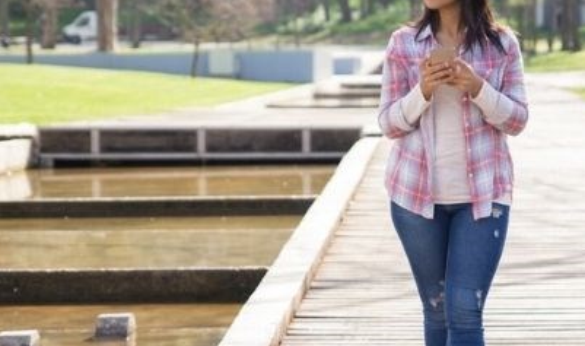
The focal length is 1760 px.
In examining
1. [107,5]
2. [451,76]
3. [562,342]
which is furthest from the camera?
[107,5]

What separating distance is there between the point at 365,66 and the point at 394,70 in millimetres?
44553

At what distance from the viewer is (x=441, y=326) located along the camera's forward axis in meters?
6.40

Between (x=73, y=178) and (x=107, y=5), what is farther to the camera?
(x=107, y=5)

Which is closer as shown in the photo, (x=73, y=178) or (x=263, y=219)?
(x=263, y=219)

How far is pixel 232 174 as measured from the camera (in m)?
24.5

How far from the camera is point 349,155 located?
19.2m

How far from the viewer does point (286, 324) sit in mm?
8869

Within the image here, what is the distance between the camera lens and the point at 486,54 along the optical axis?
6127 millimetres

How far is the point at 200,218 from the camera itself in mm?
19284

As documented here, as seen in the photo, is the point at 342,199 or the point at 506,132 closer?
the point at 506,132

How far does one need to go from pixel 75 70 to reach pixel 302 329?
36.9 meters

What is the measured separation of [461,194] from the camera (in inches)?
240

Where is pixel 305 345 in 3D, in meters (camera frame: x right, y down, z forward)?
(0.06, 0.83, 8.46)

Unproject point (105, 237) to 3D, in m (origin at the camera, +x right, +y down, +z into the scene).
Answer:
(-1.90, 0.66, 18.11)

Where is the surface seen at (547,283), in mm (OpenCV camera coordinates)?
(1508, 655, 10358)

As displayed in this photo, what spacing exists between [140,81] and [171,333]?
3032 centimetres

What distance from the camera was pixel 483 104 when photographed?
5.99 meters

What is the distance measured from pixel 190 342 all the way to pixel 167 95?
2584 centimetres

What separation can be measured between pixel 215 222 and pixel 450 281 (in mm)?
12896

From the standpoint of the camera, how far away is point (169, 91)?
130ft

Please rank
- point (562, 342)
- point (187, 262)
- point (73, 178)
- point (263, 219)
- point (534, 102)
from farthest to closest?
1. point (534, 102)
2. point (73, 178)
3. point (263, 219)
4. point (187, 262)
5. point (562, 342)

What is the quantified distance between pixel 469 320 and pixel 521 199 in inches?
356
